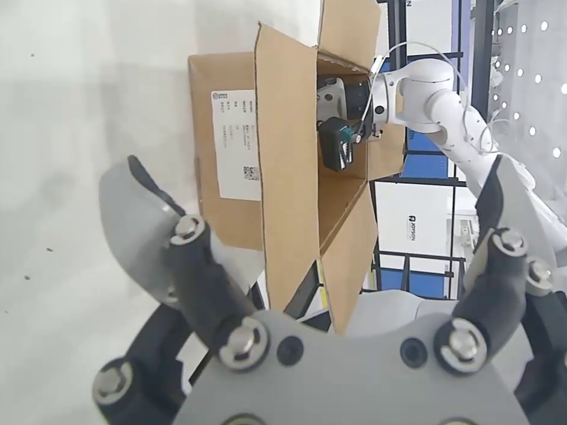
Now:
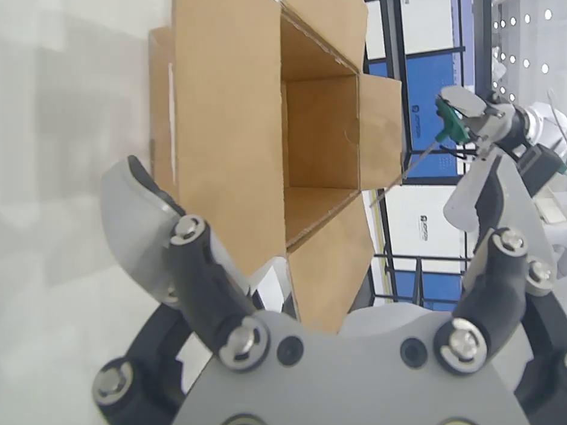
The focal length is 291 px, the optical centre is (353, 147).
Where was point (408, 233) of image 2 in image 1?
[397, 232]
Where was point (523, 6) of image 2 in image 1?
[521, 16]
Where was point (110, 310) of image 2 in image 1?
hidden
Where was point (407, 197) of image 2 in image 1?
[398, 196]
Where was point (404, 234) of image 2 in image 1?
[393, 233]
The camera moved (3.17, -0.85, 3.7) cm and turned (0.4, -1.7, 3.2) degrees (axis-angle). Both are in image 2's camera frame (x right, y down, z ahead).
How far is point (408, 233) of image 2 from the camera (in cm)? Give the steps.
Match in image 1: (397, 232)
Lens distortion: small
Corrected for the turn = (397, 232) rotated by (-0.4, 1.7, -3.2) degrees = (411, 232)
Disparity in x = 411 - 408 = 3 px, too small to triangulate
Estimated depth ~ 369.9 cm
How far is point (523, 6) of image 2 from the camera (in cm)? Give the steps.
Match in image 1: (521, 16)
Lens distortion: too large to triangulate
Estimated depth ~ 547.4 cm
